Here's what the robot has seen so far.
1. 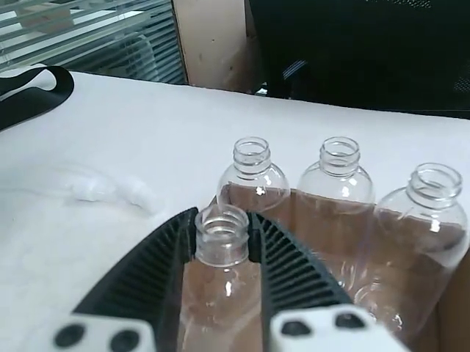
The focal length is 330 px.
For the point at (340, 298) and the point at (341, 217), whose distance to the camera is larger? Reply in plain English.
It's the point at (341, 217).
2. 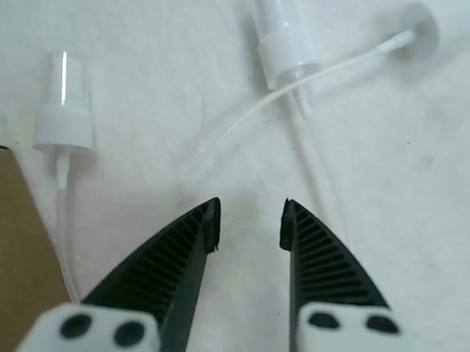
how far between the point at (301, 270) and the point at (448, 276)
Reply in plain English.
The distance is about 8.5 cm.
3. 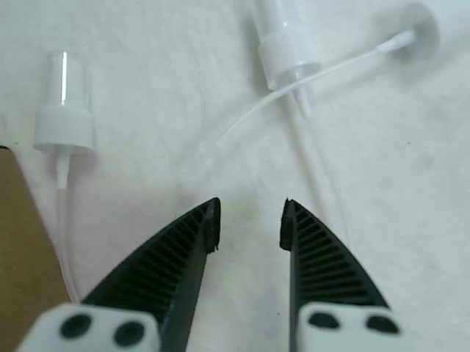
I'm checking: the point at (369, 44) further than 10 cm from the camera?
Yes.
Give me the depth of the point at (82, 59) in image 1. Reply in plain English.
Around 82.0 cm.
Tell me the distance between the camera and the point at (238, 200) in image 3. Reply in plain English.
Its depth is about 15.2 cm.
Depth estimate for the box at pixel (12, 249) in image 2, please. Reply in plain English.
Its depth is about 12.9 cm.
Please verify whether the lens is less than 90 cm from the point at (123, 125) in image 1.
Yes.
